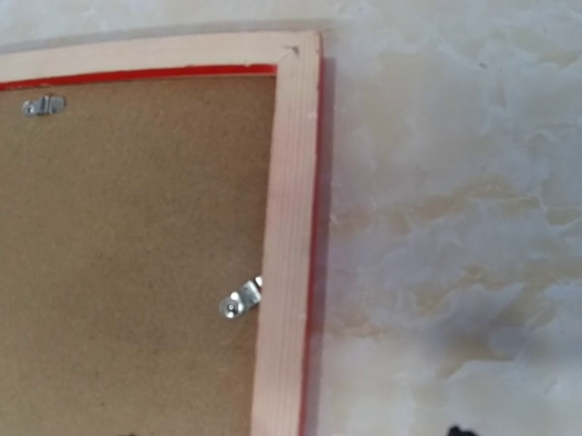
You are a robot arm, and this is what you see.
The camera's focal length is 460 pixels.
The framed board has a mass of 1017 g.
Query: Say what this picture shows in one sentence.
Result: The picture shows the back of a framed board lying on a pale, marble-patterned surface.
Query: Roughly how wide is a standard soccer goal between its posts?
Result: A standard soccer goal is about 7.32 metres wide.
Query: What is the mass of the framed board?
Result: The framed board has a mass of 1017 g.
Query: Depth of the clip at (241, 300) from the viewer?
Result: It's 164 mm away.
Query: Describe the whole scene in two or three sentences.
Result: A frame with a pale wooden border and red edges lies face down, showing its brown backing board and small metal fasteners. It rests on a glossy, cream and grey surface with a marble-like pattern. Small dark shapes are just visible at the bottom edge of the view.
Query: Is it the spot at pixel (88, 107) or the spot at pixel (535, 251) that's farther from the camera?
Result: That would be the spot at pixel (88, 107).
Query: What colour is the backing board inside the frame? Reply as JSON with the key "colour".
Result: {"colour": "brown"}
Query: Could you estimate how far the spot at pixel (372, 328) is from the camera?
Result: 165 mm, roughly.
